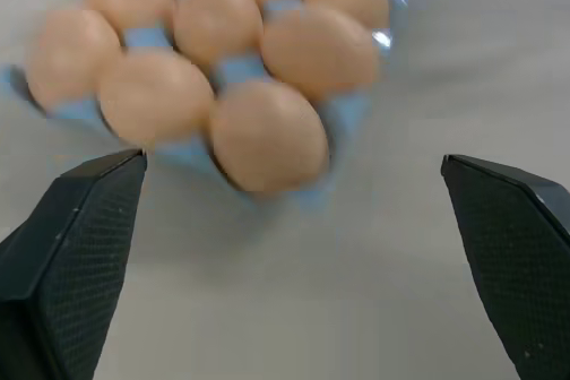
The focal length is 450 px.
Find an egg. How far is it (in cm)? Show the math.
Location: (267, 136)
Edge pixels: (212, 152), (320, 121)
Apparent size = sqrt((320 - 212)**2 + (152 - 121)**2) = 112 px
Real size ~ 3.9 cm
Distance from the camera = focal length * real size / apparent size = 450 * 3.9 / 112 = 15.7 cm
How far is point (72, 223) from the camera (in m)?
0.065
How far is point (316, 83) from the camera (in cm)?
17.0
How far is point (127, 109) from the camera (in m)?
0.159
